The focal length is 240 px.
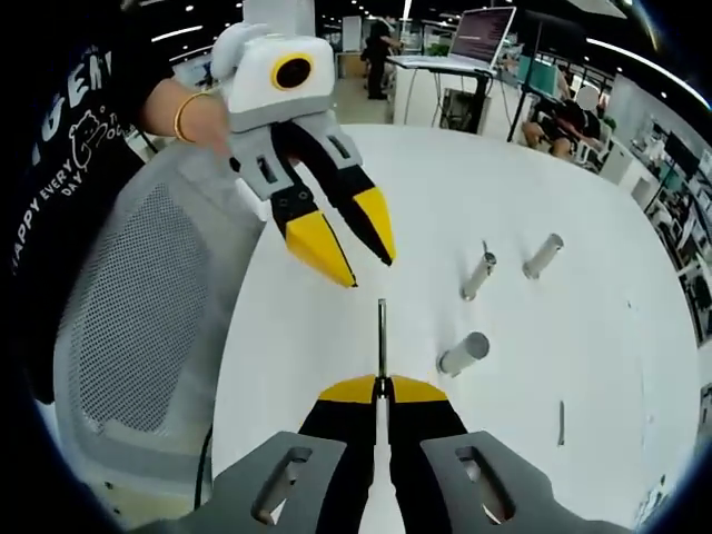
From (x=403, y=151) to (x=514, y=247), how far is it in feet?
0.865

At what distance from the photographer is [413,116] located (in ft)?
5.595

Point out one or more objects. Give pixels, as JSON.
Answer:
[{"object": "cotter pin", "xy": [382, 329]}]

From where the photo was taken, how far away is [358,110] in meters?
2.497

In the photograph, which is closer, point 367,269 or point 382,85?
point 367,269

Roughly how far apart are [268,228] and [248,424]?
0.233 m

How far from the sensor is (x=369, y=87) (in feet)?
8.979

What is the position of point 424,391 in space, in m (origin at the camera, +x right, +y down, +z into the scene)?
(0.022, 0.049, 0.087)

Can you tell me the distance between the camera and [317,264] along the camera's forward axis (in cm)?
12.2

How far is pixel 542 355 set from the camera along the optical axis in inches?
7.40

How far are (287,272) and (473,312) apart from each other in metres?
0.200

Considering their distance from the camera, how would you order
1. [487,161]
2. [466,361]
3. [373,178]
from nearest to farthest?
[466,361]
[373,178]
[487,161]

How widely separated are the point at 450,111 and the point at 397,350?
2462 mm

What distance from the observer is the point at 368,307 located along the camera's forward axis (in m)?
0.224

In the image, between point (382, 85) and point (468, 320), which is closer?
point (468, 320)

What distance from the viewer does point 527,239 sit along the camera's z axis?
27.7cm

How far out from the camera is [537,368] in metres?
0.180

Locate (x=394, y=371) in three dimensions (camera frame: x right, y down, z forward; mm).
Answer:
(20, 85, 189)
